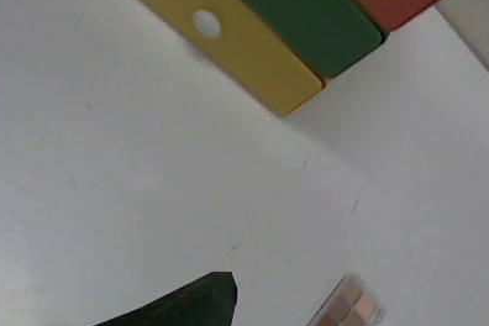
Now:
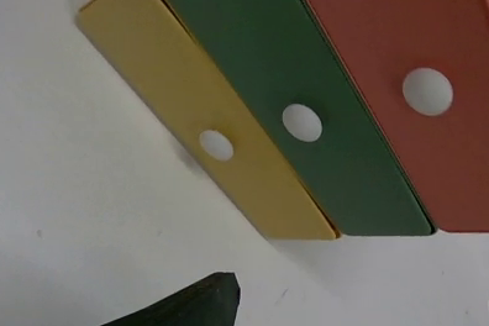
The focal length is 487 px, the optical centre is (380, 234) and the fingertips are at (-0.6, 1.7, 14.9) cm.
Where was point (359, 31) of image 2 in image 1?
out of view
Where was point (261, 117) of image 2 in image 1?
out of view
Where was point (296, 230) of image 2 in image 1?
[293, 93]
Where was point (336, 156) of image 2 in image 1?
out of view
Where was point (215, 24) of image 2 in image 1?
out of view
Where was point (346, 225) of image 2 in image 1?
[324, 66]
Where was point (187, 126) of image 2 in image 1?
[182, 15]
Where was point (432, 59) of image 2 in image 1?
out of view
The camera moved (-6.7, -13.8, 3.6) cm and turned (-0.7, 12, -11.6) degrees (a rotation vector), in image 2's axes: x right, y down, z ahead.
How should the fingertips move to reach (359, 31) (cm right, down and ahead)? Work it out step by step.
Match in image 1: out of view, so can't triangulate
Depth ≈ 19.6 cm
Right of the camera = (x − centre x) × depth / focal length = (359 − 380) × 19.6 / 487 = -0.8 cm
Down from the camera = (y − centre y) × depth / focal length = (31 − 234) × 19.6 / 487 = -8.2 cm
From the fingertips = (right, down, depth) − fingertips = (-0.8, -8.2, 19.6) − (-0.6, 1.7, 14.9) = (-0.2, -9.9, 4.7) cm
Would closing now pinch that exact spot? no
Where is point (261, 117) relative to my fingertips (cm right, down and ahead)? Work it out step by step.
Match in image 1: out of view, so can't triangulate
Depth ≈ 25.9 cm
Right of the camera = (x − centre x) × depth / focal length = (261 − 380) × 25.9 / 487 = -6.3 cm
Down from the camera = (y − centre y) × depth / focal length = (117 − 234) × 25.9 / 487 = -6.2 cm
From the fingertips = (right, down, depth) − fingertips = (-6.3, -6.2, 25.9) − (-0.6, 1.7, 14.9) = (-5.7, -7.9, 11.0) cm
Would closing now pinch that exact spot? no
